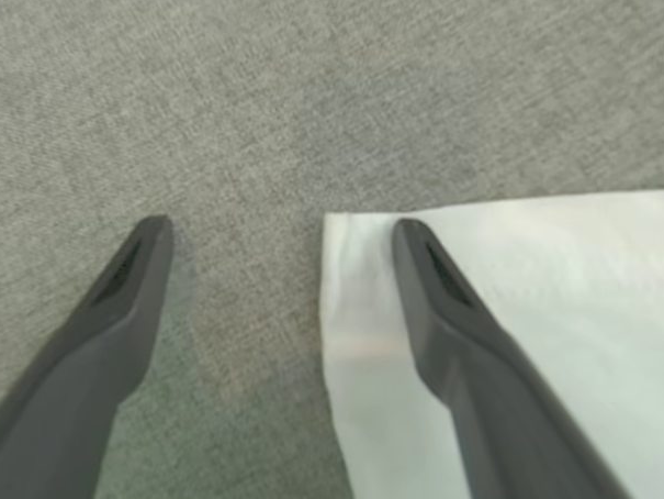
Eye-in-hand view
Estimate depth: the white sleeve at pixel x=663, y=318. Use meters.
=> 0.101m
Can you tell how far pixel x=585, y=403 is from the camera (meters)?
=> 0.100m
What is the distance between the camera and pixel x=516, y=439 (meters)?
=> 0.070m
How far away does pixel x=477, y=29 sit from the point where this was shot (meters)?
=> 0.106m
